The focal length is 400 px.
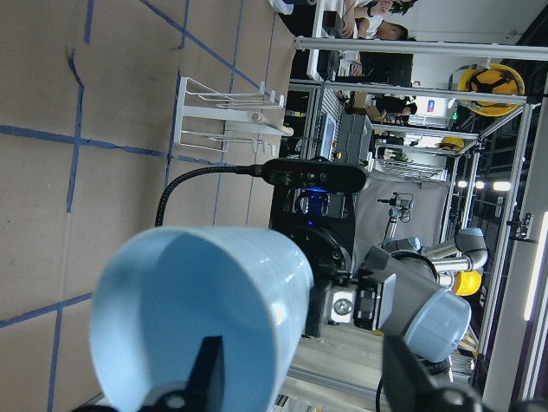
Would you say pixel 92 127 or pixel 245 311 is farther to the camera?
pixel 92 127

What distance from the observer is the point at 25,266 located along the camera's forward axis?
20.53 inches

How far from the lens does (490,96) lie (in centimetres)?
169.6

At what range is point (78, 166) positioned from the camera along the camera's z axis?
0.58m

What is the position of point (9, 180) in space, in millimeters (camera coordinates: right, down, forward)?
(-316, -30, 480)

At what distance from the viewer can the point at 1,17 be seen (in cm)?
43.8

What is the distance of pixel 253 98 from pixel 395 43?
1.766 ft

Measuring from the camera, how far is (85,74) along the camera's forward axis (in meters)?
0.56

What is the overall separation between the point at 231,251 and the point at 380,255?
0.31 meters

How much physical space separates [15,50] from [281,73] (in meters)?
0.98

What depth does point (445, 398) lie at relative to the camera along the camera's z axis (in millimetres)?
105

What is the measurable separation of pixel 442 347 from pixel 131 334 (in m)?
0.33

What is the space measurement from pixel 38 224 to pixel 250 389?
1.700 ft

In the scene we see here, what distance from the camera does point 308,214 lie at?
1.057 ft

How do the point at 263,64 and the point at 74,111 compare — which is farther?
the point at 263,64

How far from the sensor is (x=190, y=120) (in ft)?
2.77

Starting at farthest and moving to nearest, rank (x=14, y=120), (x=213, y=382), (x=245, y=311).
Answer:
(x=14, y=120) → (x=245, y=311) → (x=213, y=382)

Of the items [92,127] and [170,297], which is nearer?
[170,297]

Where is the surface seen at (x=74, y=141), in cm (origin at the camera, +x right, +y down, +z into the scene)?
(-28.0, -9.0, 56.2)

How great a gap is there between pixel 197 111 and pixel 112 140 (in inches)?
8.11

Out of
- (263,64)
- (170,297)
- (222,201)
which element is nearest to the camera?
(170,297)

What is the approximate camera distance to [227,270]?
0.20 meters

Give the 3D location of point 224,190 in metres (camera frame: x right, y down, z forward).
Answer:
(-0.131, -0.042, 1.065)
